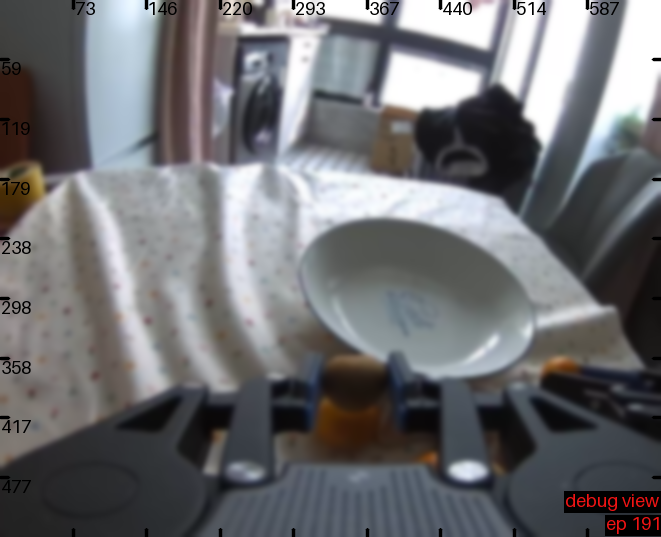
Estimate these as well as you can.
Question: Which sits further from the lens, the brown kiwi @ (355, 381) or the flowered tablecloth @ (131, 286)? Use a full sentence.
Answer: Measured from the camera, the farther of the flowered tablecloth @ (131, 286) and the brown kiwi @ (355, 381) is the flowered tablecloth.

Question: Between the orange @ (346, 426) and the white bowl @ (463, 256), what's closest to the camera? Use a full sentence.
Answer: Of the orange @ (346, 426) and the white bowl @ (463, 256), the shallower in depth is the orange.

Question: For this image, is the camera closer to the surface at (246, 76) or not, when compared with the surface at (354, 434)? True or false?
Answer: False.

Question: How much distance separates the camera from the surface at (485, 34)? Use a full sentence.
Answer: The camera sees the surface at (485, 34) at a depth of 221.1 centimeters.

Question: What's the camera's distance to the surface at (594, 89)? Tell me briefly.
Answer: The surface at (594, 89) sits 95.8 centimeters from the camera.

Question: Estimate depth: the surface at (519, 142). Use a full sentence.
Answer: The camera is separated from the surface at (519, 142) by 111.3 centimeters.

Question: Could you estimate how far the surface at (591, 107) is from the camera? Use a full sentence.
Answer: Along the camera's viewing axis, the surface at (591, 107) is 99.4 centimeters out.

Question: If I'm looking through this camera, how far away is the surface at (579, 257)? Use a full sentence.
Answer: The estimated depth of the surface at (579, 257) from the camera is 107.2 centimeters.

